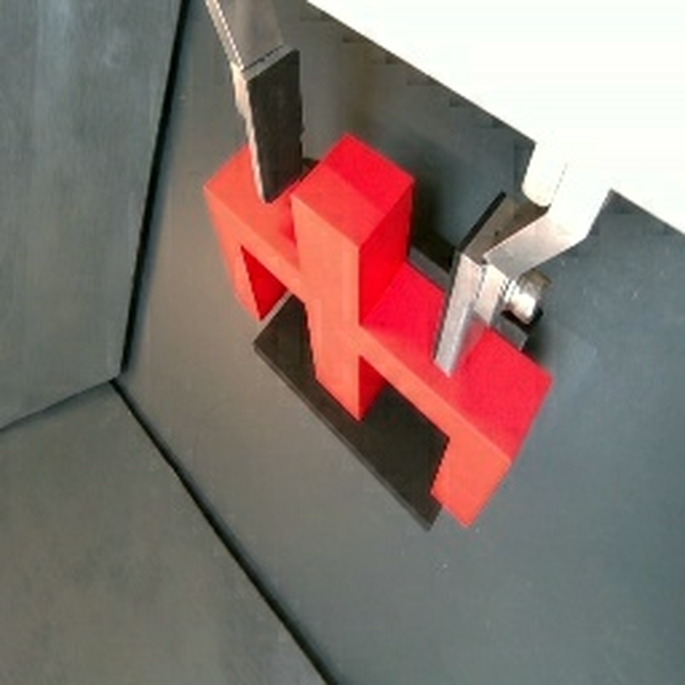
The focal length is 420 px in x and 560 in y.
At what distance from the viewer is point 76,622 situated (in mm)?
315

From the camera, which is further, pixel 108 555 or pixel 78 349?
pixel 78 349

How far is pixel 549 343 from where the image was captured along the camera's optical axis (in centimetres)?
19.0

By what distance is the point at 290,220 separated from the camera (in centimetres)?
18.1

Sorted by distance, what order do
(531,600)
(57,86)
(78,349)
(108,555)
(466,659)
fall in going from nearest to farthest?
(531,600) < (466,659) < (57,86) < (108,555) < (78,349)

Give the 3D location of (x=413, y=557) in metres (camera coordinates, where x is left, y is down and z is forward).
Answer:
(-0.046, 0.095, 0.244)

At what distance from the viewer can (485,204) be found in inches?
7.73

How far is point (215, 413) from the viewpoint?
0.321m

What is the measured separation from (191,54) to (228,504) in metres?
0.247

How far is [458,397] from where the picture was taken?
144mm

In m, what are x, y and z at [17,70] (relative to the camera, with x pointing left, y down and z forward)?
(0.208, -0.133, 0.271)

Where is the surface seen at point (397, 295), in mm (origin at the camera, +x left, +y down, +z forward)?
(-24, -13, 162)

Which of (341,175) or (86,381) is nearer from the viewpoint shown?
(341,175)

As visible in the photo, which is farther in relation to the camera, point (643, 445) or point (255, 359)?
point (255, 359)

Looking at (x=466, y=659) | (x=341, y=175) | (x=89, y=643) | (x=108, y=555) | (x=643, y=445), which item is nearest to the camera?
(x=341, y=175)

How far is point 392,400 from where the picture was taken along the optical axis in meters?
0.219

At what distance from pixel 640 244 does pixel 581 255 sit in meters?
0.021

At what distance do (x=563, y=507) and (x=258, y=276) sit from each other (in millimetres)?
173

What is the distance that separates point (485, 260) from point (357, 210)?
0.161ft

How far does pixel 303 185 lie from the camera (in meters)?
0.142

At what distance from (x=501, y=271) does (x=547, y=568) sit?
157 mm

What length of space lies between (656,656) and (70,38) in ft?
1.353

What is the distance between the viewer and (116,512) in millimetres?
343
